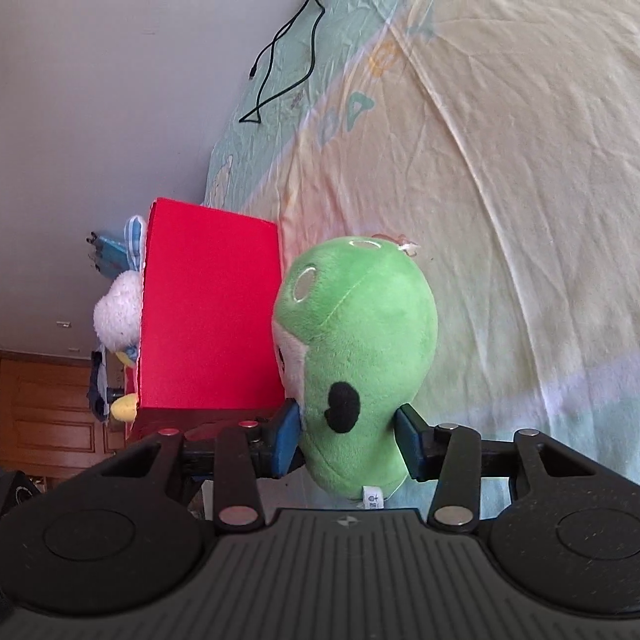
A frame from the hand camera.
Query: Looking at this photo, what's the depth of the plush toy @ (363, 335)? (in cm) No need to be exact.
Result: 12
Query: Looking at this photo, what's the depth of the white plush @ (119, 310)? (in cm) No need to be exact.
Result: 25
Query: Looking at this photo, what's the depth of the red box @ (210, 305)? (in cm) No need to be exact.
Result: 29
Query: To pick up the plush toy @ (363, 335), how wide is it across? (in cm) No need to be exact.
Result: 6
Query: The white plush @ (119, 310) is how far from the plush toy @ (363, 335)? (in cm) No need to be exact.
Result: 23
